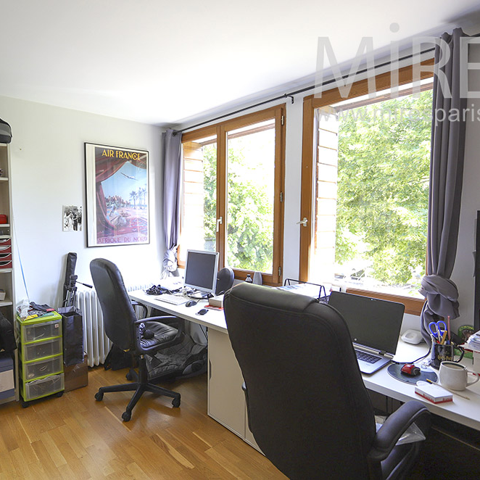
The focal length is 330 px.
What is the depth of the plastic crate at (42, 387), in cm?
268.6
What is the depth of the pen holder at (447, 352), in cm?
168.2
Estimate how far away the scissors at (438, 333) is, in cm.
178.3
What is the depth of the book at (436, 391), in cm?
138.1
